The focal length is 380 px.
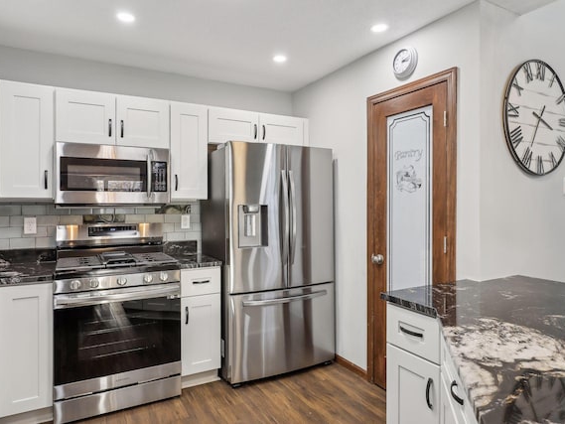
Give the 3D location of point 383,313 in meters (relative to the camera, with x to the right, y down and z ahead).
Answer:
(0.78, 0.78, 2.90)

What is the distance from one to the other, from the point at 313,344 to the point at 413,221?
4.53 feet

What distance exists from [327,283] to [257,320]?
2.36 ft

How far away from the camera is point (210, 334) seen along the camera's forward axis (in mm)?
2948

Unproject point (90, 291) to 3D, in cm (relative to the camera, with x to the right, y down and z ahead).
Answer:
(-126, 52, 245)

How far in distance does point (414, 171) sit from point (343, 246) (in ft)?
3.24

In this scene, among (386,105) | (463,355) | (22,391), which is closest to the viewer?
(463,355)

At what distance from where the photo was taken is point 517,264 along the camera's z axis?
94.6 inches

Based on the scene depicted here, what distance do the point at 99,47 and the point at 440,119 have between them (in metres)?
2.52

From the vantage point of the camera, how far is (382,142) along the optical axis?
2.89m

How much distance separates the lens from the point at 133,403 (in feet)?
8.51

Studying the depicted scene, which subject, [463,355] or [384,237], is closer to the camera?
[463,355]

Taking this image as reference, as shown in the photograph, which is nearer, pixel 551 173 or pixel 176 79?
pixel 551 173

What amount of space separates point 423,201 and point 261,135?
1583mm

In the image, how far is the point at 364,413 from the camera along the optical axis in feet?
8.36

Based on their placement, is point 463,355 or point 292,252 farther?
point 292,252

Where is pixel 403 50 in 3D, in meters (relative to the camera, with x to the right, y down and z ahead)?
(0.86, -1.15, 2.69)

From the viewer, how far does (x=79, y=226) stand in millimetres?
2953

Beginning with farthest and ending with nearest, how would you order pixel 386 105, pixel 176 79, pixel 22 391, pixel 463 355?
1. pixel 176 79
2. pixel 386 105
3. pixel 22 391
4. pixel 463 355

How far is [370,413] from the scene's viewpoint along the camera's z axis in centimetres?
255

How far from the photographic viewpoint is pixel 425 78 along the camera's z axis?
2.53 metres

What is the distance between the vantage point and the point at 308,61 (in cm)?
315

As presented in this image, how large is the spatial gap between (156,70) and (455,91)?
2.48m
